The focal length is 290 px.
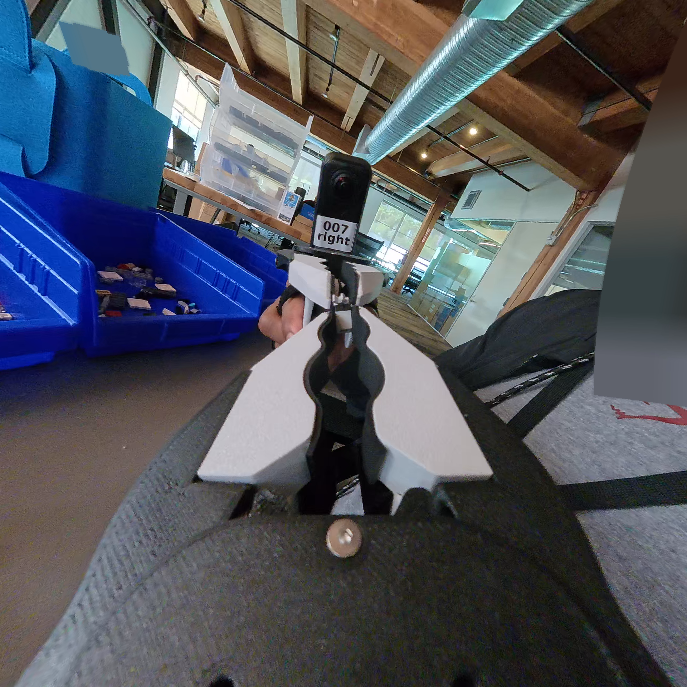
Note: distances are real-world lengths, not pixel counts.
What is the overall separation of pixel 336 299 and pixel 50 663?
132 millimetres

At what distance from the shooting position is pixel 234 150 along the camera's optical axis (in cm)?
142.7

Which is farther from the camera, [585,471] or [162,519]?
[585,471]

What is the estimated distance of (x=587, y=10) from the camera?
2066mm

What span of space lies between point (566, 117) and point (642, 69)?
62.8cm

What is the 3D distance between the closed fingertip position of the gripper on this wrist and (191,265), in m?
0.434

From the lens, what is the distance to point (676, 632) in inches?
4.54

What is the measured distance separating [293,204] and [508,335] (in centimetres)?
141.7

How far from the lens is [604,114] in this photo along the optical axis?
2.990 metres

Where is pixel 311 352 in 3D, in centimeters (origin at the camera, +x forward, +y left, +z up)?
(10.2, 1.1, -0.3)

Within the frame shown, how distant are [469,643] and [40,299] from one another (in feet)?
1.236

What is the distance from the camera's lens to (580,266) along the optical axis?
146.35 inches

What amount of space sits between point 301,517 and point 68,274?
1.032 ft

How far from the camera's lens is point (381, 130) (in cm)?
416.2

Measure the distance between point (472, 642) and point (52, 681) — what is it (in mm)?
58

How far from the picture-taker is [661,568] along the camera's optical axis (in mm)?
128

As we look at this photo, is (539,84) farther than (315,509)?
Yes

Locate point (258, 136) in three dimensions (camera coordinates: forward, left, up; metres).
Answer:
(1.484, 0.439, 1.064)

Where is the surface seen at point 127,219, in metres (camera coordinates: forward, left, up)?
(0.479, 0.359, 0.205)

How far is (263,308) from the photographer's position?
19.38 inches

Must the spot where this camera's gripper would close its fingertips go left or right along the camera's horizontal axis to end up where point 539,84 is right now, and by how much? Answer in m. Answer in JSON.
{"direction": "right", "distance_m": 2.099}

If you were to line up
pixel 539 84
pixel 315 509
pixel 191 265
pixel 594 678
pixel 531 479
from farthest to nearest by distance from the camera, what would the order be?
pixel 539 84, pixel 191 265, pixel 315 509, pixel 531 479, pixel 594 678

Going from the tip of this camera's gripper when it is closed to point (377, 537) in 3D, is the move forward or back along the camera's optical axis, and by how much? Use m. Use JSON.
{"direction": "back", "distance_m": 0.102}

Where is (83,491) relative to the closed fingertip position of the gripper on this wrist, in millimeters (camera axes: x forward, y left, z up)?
(36, 170, -113)

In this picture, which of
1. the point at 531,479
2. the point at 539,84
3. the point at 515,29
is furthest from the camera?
the point at 539,84

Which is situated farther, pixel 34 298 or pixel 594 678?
pixel 34 298

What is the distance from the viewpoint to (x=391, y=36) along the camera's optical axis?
9.222ft
